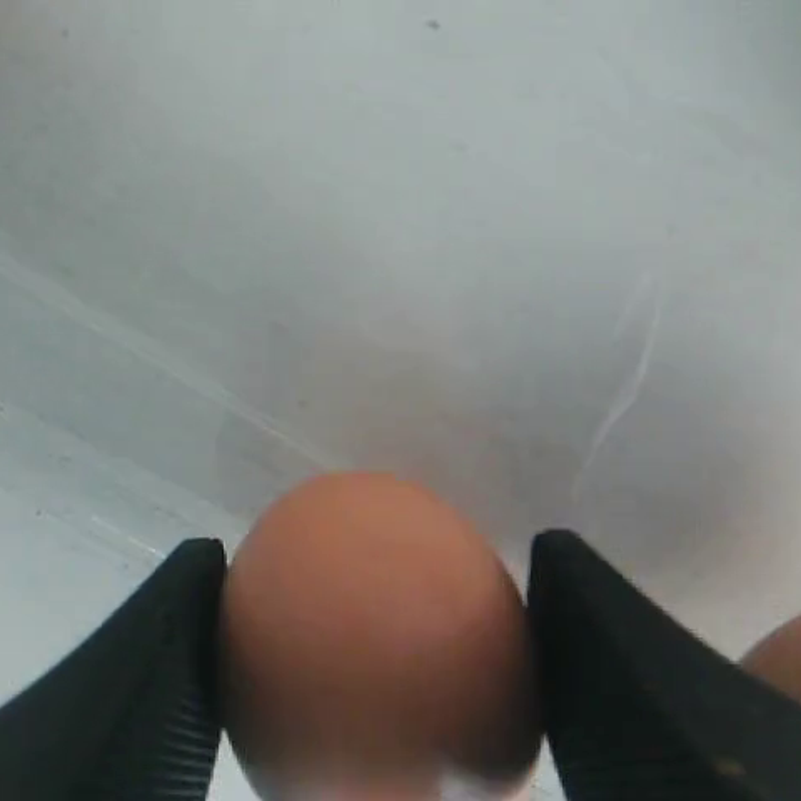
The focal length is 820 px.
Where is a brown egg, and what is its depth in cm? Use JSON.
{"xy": [377, 675], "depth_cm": 9.2}
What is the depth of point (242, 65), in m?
0.101
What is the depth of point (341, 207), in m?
0.110
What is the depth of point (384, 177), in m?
0.107
